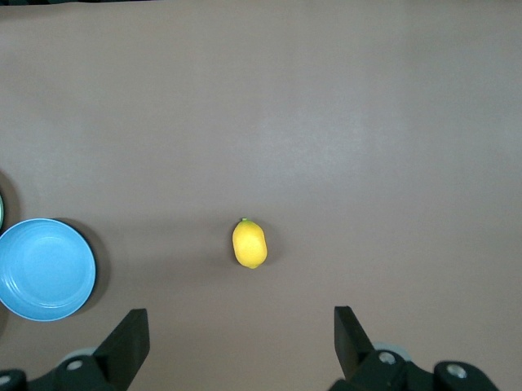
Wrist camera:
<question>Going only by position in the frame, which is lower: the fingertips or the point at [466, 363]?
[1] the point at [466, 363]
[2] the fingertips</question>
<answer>[1]</answer>
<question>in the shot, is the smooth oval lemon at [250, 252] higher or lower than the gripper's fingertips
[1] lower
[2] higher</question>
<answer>[2]</answer>
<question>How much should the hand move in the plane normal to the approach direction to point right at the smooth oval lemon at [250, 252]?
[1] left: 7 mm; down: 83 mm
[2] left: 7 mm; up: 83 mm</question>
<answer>[1]</answer>
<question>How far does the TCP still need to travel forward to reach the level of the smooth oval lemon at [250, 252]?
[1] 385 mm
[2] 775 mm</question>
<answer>[1]</answer>
